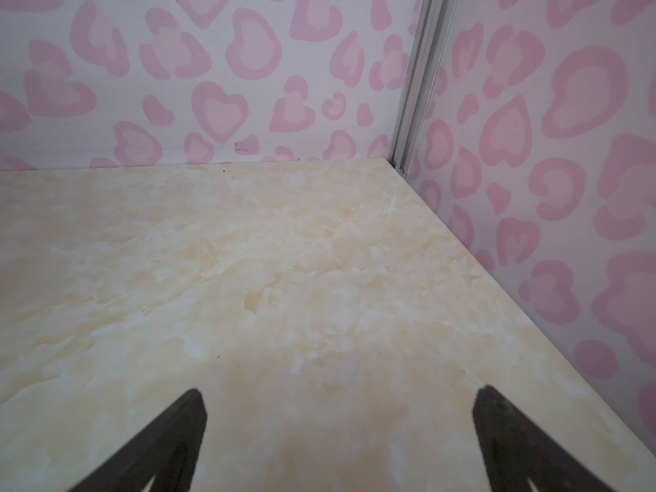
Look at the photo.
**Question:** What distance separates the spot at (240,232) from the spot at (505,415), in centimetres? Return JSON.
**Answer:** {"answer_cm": 27.0}

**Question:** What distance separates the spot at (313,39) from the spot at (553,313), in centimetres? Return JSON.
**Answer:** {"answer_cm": 42.9}

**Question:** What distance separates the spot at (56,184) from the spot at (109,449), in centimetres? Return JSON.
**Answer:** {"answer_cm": 30.8}

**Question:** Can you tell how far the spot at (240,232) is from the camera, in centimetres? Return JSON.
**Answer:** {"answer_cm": 29.8}

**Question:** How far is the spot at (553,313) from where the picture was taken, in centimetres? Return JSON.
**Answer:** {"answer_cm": 28.7}

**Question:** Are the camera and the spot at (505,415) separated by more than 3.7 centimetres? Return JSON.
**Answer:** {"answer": true}

